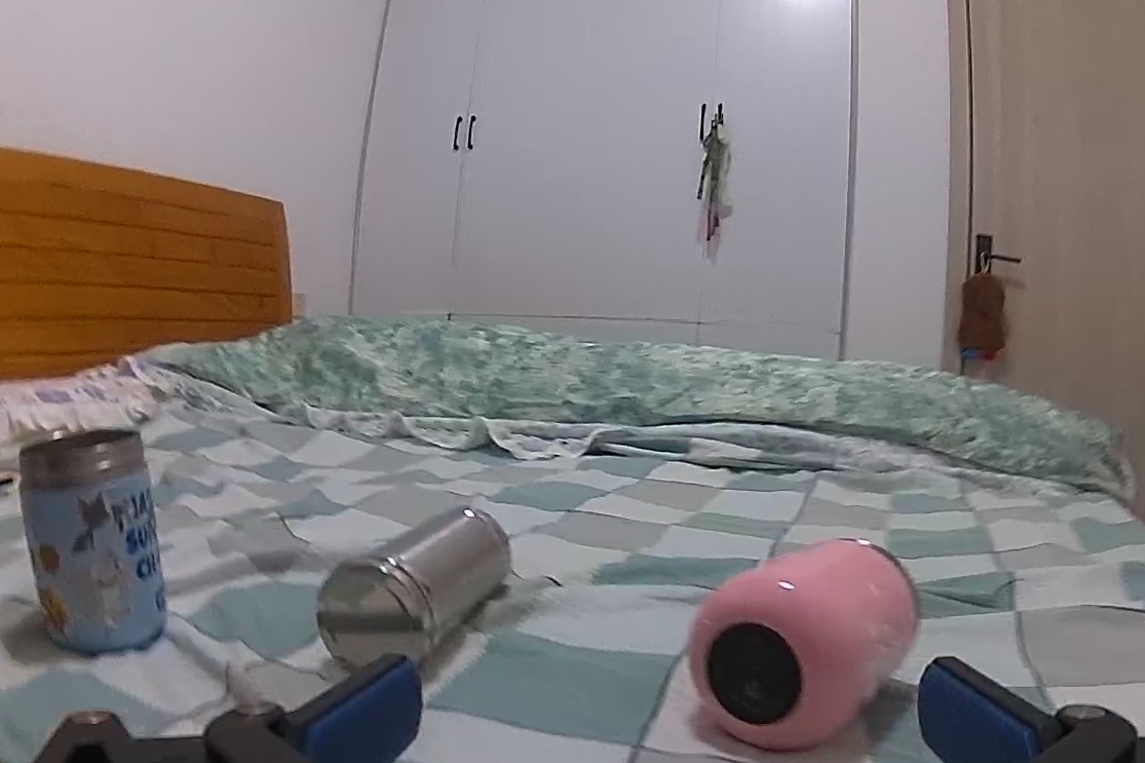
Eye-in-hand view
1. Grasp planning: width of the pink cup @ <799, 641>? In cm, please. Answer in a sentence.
The true width of the pink cup @ <799, 641> is 7.9 cm.
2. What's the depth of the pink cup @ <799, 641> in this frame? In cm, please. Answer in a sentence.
In this image, the depth of the pink cup @ <799, 641> is roughly 30.3 cm.
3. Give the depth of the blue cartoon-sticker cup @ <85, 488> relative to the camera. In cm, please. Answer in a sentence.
The estimated depth of the blue cartoon-sticker cup @ <85, 488> from the camera is 30.3 cm.
